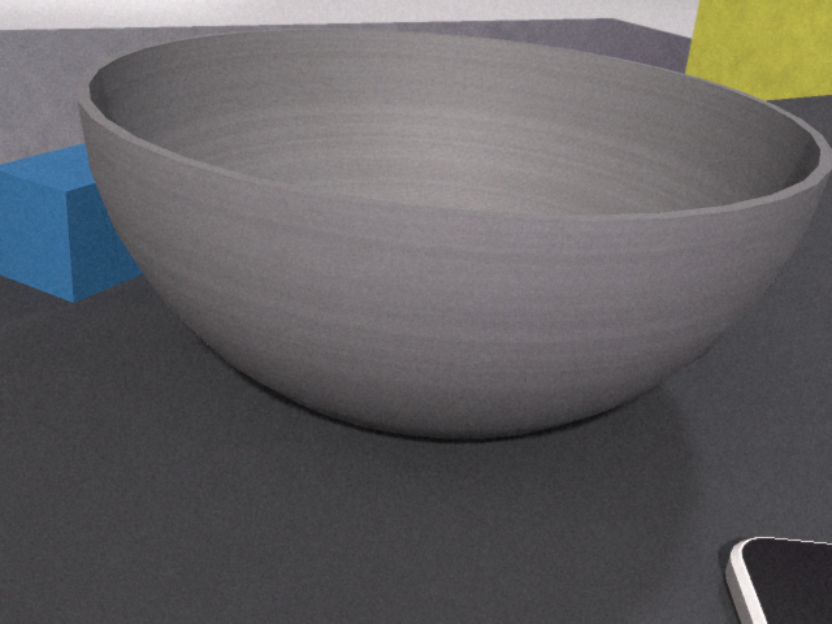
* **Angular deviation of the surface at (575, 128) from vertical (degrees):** 18 degrees
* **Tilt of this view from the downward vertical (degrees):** 65 degrees
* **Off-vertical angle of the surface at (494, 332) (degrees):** 18 degrees
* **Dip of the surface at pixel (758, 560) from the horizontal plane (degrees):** 0 degrees
